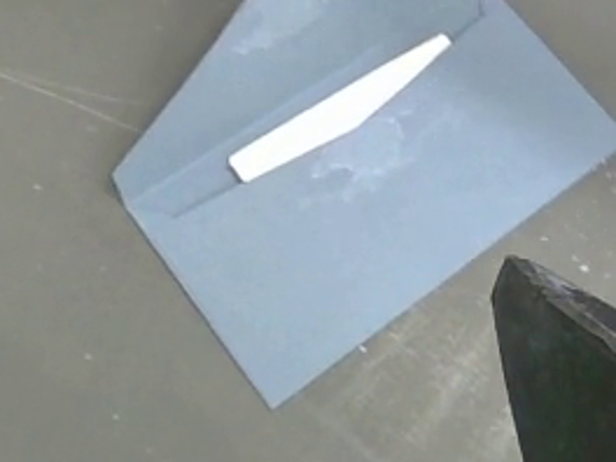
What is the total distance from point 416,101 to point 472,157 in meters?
0.04

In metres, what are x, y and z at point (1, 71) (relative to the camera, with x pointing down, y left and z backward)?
(-0.076, 0.146, -0.419)

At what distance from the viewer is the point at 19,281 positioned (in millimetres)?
389

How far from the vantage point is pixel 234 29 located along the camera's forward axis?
0.41 meters

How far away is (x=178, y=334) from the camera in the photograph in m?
0.39

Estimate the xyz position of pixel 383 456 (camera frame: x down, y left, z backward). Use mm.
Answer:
(93, -31, -390)

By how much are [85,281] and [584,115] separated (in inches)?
9.94

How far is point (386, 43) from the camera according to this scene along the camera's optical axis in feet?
1.49

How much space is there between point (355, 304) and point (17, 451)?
6.12 inches

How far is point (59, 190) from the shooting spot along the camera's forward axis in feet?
1.33

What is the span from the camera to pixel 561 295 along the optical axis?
12.7 cm

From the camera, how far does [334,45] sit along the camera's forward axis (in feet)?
1.44

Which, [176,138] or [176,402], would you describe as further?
[176,138]

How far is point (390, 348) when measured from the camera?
40.5 cm

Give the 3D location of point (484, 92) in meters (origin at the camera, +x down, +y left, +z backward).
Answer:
(-0.068, -0.085, -0.452)

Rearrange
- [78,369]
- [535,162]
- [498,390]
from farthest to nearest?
1. [535,162]
2. [498,390]
3. [78,369]

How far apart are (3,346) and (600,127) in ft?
0.98

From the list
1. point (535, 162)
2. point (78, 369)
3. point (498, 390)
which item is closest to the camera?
point (78, 369)

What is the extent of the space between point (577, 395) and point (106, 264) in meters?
0.30

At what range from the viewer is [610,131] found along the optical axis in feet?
1.49

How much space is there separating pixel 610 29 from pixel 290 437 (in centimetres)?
26.5

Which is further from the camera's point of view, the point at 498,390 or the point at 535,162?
the point at 535,162

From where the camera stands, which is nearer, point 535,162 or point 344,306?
point 344,306
